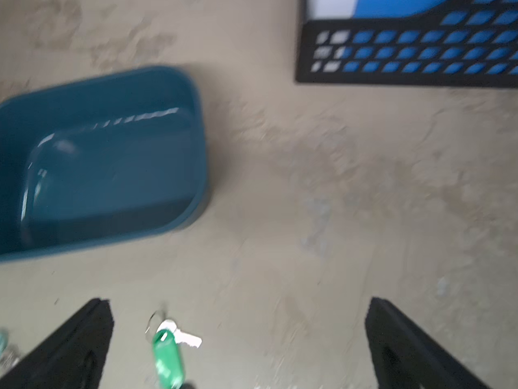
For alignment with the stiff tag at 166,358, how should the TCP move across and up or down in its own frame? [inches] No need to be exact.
3 left, then 7 down
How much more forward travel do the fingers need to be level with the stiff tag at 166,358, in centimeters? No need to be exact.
9
